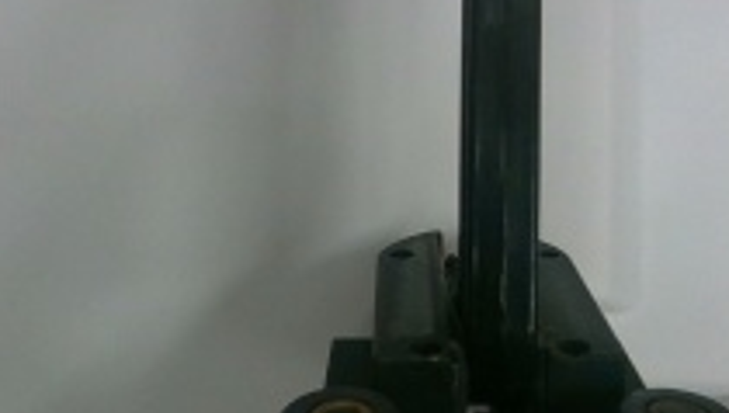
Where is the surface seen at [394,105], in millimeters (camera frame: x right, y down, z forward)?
(6, -21, 162)

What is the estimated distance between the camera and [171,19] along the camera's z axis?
0.161 m

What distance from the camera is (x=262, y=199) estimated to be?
161 mm

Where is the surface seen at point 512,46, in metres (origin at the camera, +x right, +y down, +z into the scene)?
(0.017, -0.018, 0.085)

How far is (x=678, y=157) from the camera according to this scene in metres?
0.164

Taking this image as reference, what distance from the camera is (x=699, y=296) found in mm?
164

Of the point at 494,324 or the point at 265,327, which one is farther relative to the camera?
the point at 265,327

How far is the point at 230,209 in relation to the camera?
16.1cm

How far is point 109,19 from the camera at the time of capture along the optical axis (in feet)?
0.526

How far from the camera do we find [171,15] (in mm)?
161

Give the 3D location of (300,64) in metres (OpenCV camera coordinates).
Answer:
(-0.013, -0.029, 0.162)

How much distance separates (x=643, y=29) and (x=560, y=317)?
9.9 centimetres

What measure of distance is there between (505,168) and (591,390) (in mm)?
26

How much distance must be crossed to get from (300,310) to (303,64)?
0.052m

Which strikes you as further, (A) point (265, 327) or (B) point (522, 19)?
(A) point (265, 327)

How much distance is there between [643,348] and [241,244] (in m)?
0.091

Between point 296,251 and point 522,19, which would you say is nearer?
point 522,19

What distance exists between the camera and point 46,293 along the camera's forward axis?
159 millimetres

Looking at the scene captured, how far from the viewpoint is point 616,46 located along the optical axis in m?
0.164

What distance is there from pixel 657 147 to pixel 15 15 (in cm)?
13.8

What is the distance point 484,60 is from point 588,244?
0.089 meters
